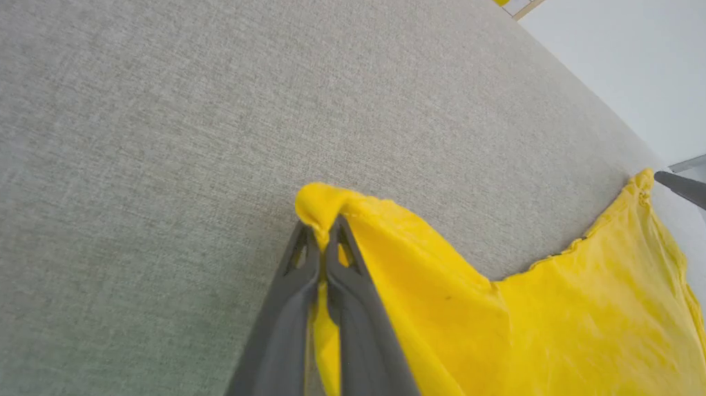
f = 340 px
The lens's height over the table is 13.2 cm.
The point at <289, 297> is 6.0 cm above the table.
